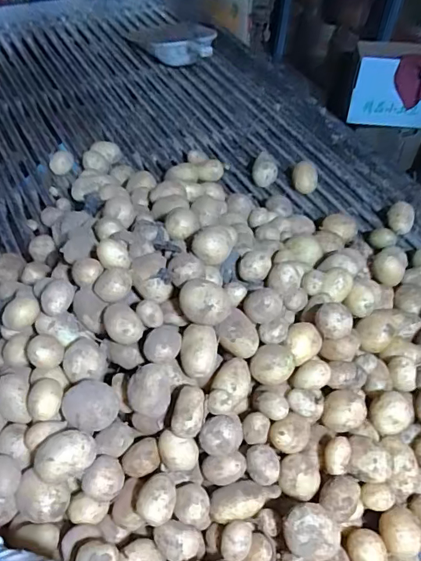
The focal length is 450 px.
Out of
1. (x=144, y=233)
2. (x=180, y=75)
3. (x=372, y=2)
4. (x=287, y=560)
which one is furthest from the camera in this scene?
(x=372, y=2)

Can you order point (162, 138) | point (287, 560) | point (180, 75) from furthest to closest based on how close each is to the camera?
point (180, 75) > point (162, 138) > point (287, 560)

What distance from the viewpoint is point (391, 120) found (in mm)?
2172

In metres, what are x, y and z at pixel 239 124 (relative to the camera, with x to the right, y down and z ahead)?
(0.061, -0.329, 1.048)

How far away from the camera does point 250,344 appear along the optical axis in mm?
494

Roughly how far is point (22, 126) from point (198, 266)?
2.396ft

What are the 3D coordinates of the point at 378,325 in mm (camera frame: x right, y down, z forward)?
(214, 61, 575)

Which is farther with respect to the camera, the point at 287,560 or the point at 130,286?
the point at 130,286

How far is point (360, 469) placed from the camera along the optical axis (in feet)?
1.51

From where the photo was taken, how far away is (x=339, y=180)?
94.2 cm

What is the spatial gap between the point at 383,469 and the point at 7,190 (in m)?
0.79

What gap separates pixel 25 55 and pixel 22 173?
20.28 inches

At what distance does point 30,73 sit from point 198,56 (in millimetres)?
433

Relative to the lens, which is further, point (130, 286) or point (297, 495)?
point (130, 286)

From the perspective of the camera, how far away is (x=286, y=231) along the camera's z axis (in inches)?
29.45

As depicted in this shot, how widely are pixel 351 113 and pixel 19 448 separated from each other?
2.12 metres

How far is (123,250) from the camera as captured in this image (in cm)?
52.3

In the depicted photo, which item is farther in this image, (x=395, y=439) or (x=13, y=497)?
(x=395, y=439)

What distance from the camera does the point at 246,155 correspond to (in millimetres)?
991

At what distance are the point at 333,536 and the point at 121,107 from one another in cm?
99.7

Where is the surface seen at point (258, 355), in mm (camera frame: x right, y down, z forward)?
(54, 87, 497)

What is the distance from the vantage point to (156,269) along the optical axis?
1.682 feet

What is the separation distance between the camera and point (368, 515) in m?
0.47
